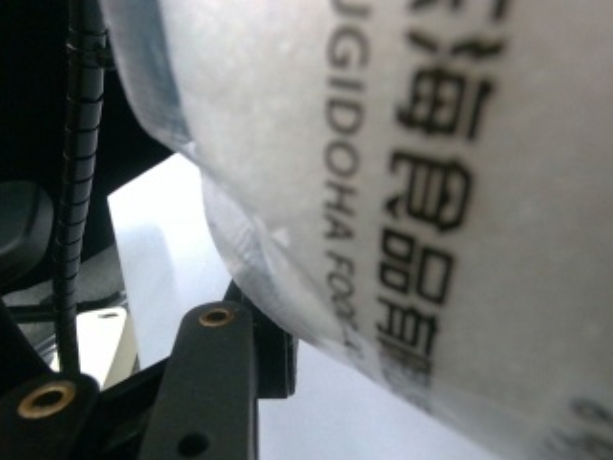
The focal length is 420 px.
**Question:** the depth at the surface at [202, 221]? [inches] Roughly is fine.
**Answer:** Roughly 13 in.

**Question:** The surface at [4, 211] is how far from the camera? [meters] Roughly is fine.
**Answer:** 0.26 m.

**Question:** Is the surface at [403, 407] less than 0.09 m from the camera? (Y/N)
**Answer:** N

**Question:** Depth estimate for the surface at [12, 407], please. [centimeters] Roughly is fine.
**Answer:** Roughly 7 cm from the viewpoint.

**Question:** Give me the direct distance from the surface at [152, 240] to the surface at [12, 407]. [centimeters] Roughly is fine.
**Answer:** The distance is about 27 cm.

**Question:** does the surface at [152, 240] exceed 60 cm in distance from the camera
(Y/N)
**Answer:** N

